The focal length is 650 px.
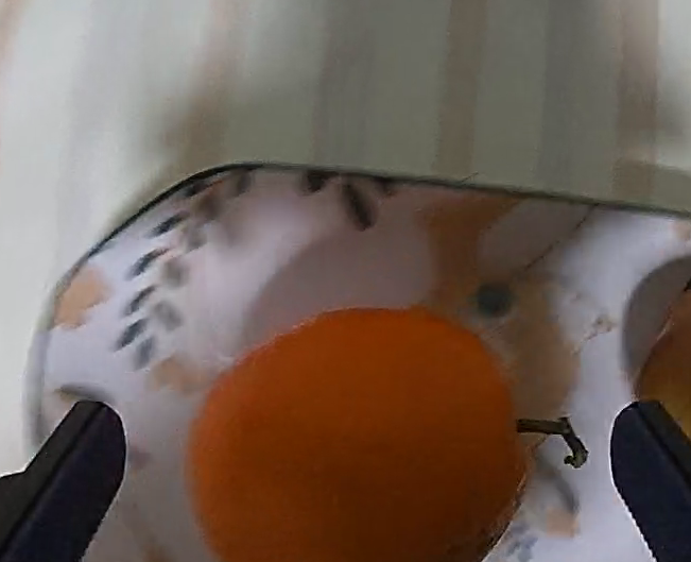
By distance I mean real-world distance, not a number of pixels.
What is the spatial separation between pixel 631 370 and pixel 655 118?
0.081 meters

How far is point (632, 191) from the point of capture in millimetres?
191

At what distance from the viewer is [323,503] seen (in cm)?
11.9

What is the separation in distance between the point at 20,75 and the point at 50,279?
6.5cm

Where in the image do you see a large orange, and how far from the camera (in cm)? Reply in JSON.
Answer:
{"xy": [353, 458], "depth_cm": 11.6}

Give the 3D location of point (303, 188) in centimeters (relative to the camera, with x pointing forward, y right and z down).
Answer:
(17.2, -1.1, -2.4)

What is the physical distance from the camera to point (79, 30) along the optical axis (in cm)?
18.0

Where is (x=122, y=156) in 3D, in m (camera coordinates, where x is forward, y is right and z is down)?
(0.183, -0.066, -0.036)

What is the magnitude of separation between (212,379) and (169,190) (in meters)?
0.054

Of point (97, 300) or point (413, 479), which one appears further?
point (97, 300)

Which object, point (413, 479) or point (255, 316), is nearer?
point (413, 479)

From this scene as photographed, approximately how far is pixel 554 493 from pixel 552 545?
1.8cm

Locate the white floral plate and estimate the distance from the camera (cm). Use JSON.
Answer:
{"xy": [253, 276], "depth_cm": 17.7}

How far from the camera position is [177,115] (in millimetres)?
183

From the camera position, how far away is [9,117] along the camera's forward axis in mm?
180

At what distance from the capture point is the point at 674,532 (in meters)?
0.087

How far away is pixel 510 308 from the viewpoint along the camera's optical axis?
18.2 cm

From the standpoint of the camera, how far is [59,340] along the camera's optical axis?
0.166 m

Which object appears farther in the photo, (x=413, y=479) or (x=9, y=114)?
(x=9, y=114)
